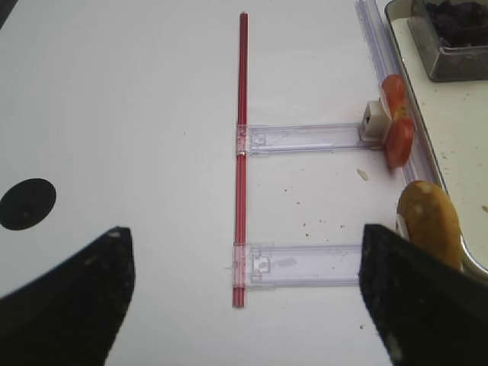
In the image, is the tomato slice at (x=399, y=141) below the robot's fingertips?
No.
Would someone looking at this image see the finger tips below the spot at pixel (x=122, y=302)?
No.
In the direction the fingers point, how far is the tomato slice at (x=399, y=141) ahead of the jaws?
The tomato slice at (x=399, y=141) is 22cm ahead.
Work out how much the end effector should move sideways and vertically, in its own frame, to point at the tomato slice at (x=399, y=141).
It's 14cm to the right and 3cm down.
